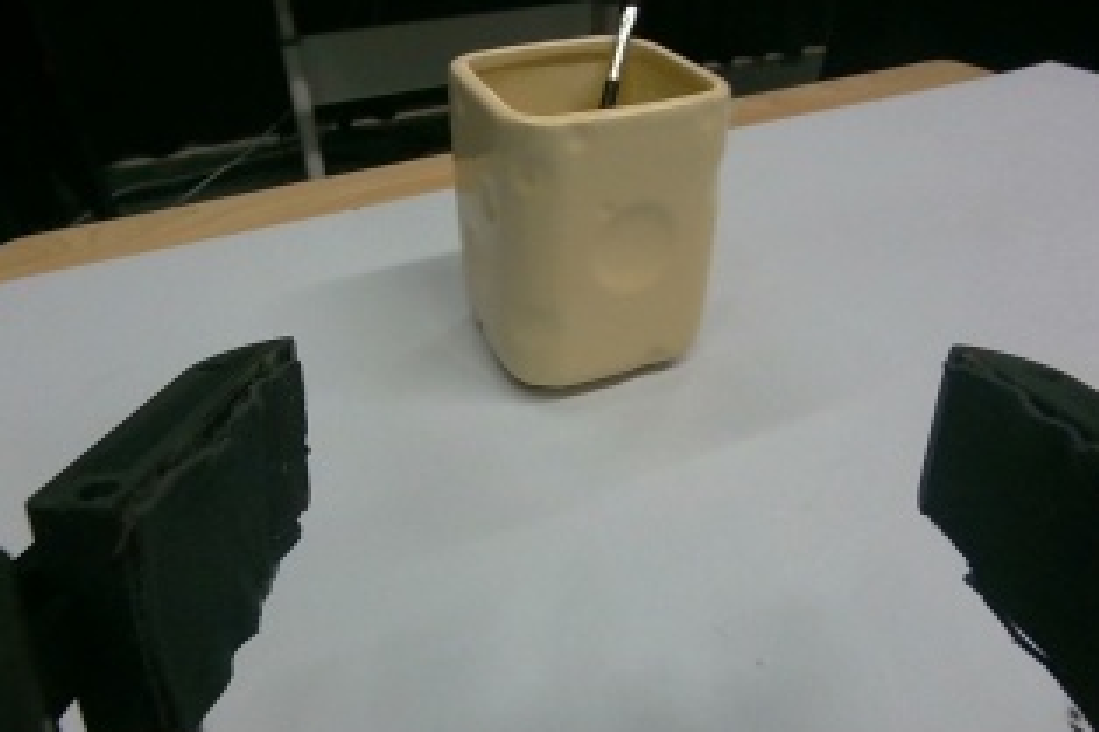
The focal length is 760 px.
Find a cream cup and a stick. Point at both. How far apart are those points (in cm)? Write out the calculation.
Cream cup: at (593, 204), depth ≈ 24.7 cm
Stick: at (617, 43), depth ≈ 29.6 cm
Gap across the image ≈ 7.4 cm
Depth gap = 29.6 - 24.7 = 4.9 cm
Total distance = √(gap across the image² + depth gap²) = √(7.4² + 4.9²) = 8.9 cm
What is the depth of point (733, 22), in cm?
250.5
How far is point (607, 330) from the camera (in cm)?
28.2
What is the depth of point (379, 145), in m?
2.13
